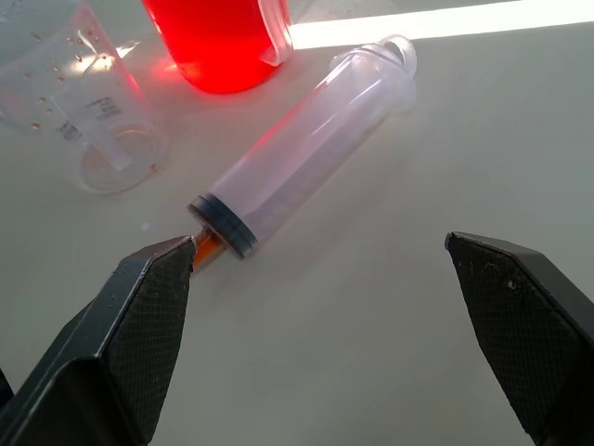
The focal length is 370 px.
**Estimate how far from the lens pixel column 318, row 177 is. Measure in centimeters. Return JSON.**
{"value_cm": 18.6}

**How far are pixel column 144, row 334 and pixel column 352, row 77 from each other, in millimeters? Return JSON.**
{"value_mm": 172}

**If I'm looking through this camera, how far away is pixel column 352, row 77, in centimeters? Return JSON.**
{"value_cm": 19.5}

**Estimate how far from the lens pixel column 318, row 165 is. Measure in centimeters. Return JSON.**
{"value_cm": 18.7}

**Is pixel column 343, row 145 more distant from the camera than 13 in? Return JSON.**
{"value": false}

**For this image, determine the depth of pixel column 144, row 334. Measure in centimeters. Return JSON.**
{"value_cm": 6.7}

